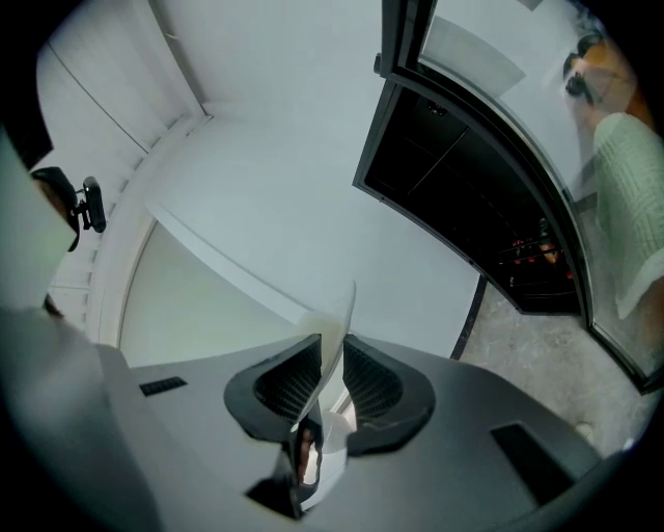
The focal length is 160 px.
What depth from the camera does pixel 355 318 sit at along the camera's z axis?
0.691 m

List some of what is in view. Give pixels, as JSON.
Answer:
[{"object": "plate", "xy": [339, 336]}]

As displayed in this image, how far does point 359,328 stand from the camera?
0.687 metres

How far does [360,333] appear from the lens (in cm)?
68.1

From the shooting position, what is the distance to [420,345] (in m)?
0.665

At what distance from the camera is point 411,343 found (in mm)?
668
